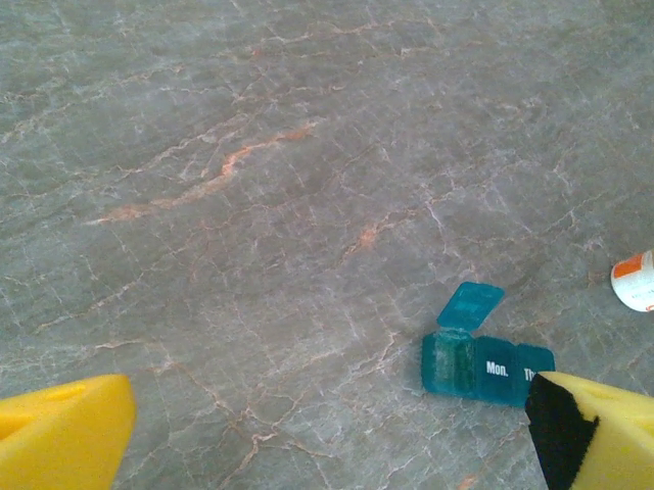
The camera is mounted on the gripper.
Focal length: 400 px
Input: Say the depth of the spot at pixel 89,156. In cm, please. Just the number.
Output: 26.9
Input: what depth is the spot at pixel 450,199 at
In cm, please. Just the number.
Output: 32.6
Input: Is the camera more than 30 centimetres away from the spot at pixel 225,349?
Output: Nope.
